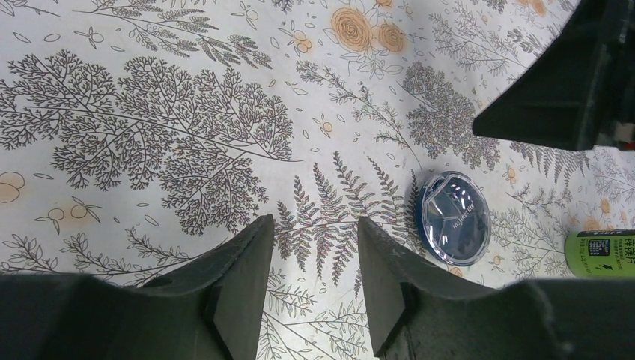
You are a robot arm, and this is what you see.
> How far away from the viewer does the spot at column 87, row 184 sit (centimetres)?
16.3 cm
> Tell me the distance from the viewpoint to the spot at column 219, row 190. In centimetres, please.
19.2 cm
> Less than 28 cm from the camera: is that where the spot at column 314, row 323 is?
yes
> Estimate how far from the lens the spot at column 200, row 311 is. In centimetres, please.
6.1 cm
